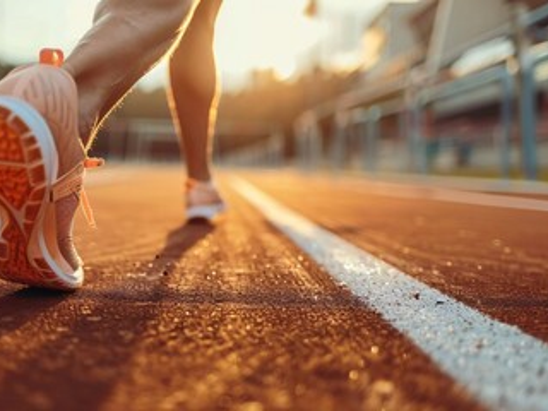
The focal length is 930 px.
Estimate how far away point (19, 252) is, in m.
0.991
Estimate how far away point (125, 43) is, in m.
1.121
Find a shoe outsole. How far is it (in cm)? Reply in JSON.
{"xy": [12, 192], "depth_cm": 96.0}
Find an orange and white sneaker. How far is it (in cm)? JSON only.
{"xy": [31, 173], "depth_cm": 95.4}
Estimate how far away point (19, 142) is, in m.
0.947
